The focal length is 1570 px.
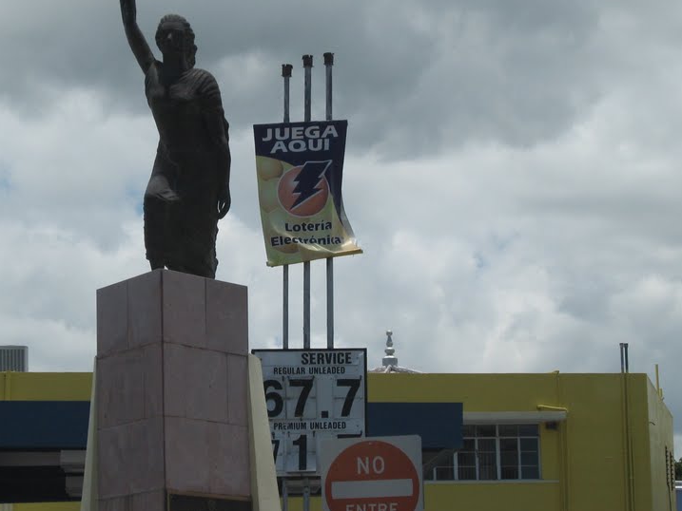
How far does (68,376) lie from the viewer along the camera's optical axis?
33.3 meters

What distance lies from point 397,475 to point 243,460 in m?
4.07

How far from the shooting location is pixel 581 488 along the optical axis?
3441 centimetres

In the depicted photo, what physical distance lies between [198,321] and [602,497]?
2243 cm

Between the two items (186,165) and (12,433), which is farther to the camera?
(12,433)

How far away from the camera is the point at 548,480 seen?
34.5 m

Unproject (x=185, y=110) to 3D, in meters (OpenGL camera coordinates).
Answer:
(-1.46, 1.36, -14.73)

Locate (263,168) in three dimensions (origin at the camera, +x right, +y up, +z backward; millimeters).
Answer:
(-1495, 1668, -30079)

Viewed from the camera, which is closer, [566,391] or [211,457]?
[211,457]

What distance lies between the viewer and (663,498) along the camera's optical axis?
37.3 m

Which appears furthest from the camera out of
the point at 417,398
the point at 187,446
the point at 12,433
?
the point at 417,398

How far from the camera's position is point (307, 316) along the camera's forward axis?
105 ft

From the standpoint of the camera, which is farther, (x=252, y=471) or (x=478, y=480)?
(x=478, y=480)

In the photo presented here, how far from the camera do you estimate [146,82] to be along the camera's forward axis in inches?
596

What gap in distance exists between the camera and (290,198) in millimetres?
30108

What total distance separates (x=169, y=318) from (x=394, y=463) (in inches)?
153

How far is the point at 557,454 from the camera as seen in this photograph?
3457cm

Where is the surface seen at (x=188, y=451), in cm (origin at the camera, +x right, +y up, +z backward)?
(-127, -164, -1315)

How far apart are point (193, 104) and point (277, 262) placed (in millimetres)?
15392

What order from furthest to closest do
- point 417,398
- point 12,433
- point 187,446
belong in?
point 417,398 → point 12,433 → point 187,446

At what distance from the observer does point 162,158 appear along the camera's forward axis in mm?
14888

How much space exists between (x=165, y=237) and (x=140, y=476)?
8.05ft

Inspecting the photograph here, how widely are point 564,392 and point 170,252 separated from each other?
21491mm
